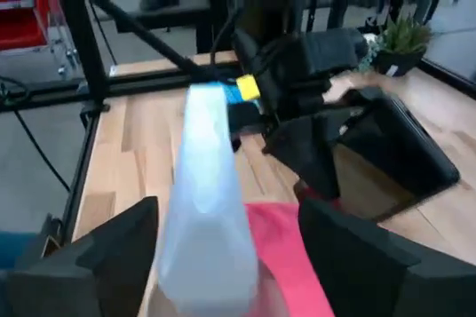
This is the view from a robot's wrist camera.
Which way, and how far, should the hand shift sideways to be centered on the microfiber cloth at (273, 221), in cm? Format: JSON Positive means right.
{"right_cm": 7}
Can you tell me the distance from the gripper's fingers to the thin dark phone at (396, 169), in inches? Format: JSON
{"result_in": 6}
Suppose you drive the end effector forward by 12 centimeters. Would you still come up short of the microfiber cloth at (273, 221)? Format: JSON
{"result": true}
